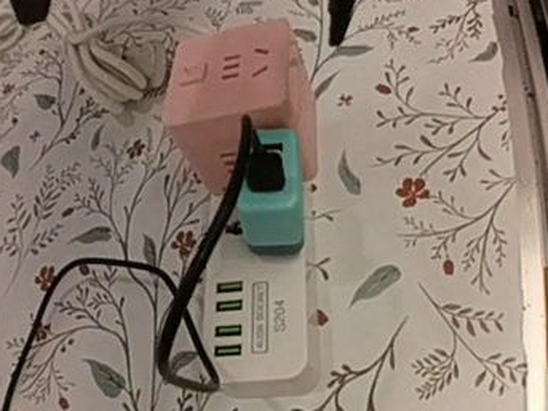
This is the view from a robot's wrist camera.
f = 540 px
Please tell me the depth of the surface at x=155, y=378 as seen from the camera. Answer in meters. 0.270 meters.
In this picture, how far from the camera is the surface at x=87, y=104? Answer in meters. 0.402 meters.
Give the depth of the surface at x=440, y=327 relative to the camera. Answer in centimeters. 24.9 centimeters.
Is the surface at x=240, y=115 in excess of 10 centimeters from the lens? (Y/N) Y.
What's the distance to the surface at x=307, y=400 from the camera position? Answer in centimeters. 24.6 centimeters.
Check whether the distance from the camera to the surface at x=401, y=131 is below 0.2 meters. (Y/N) N.
